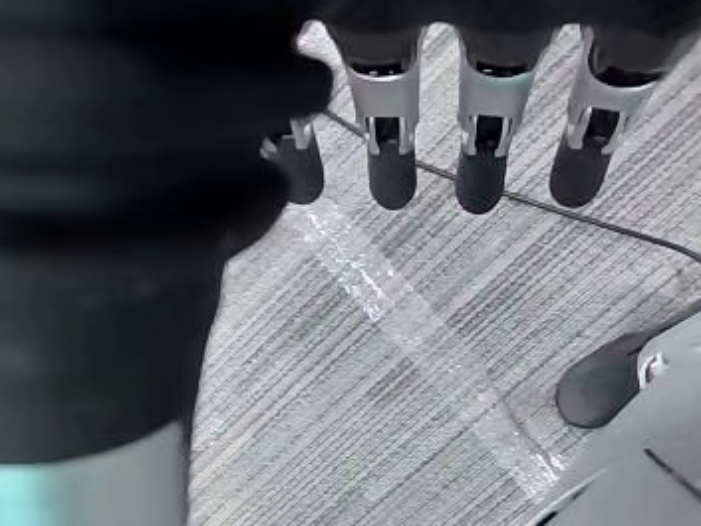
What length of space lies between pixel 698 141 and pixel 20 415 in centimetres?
61.3

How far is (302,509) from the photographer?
2.115 ft

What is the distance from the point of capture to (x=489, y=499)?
0.59 metres

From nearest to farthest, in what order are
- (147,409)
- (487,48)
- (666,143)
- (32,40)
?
1. (32,40)
2. (147,409)
3. (487,48)
4. (666,143)

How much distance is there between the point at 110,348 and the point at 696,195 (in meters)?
0.60

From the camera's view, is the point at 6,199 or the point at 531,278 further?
the point at 531,278

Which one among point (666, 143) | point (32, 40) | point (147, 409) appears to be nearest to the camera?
point (32, 40)

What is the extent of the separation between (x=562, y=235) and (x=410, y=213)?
15.5 cm

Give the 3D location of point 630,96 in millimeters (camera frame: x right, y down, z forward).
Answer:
(60, -36, 130)

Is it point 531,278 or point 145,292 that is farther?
point 531,278

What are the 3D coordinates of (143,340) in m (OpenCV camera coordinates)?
(-0.022, 0.008, 0.066)

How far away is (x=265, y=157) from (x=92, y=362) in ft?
0.09

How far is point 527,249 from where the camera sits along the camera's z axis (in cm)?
59.4

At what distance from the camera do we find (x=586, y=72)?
0.418 feet

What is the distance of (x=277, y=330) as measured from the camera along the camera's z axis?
0.67m

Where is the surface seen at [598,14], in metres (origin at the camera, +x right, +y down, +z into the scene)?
(0.032, -0.031, 0.078)

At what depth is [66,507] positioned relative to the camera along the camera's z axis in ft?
0.23

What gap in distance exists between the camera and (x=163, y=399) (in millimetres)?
72

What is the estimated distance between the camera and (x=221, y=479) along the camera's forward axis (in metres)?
0.68

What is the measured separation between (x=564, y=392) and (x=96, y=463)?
1.844 ft

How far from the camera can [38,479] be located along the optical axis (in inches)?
2.72

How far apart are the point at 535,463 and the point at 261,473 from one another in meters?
0.30
